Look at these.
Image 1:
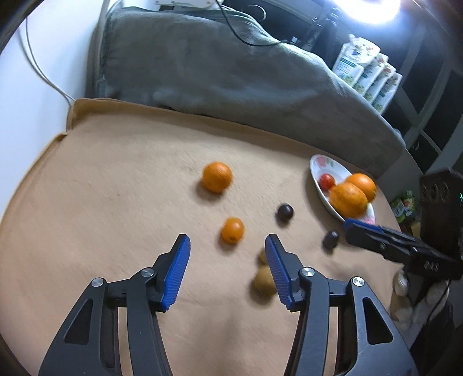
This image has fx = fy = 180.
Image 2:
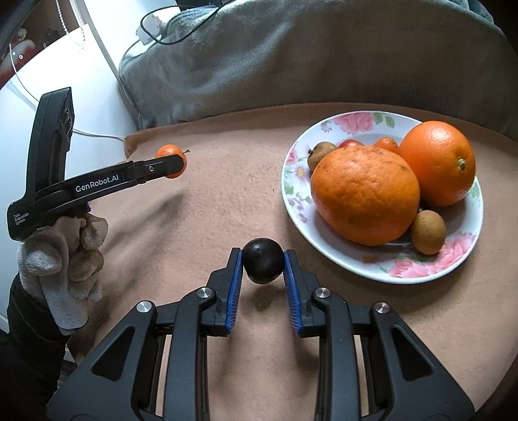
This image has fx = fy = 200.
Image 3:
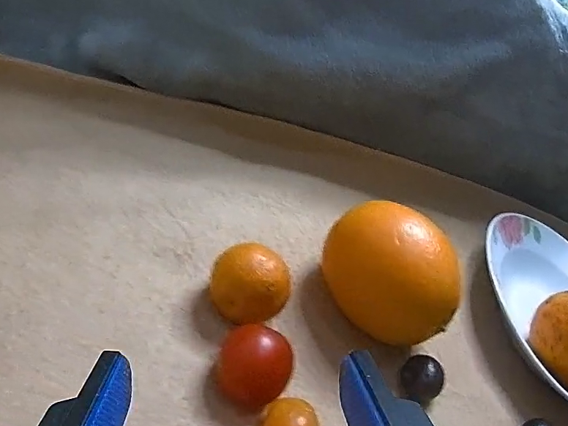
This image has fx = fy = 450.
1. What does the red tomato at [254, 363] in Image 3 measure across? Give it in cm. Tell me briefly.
Probably around 3.0 centimeters.
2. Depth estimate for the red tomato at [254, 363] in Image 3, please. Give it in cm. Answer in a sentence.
The depth is 16.7 centimeters.
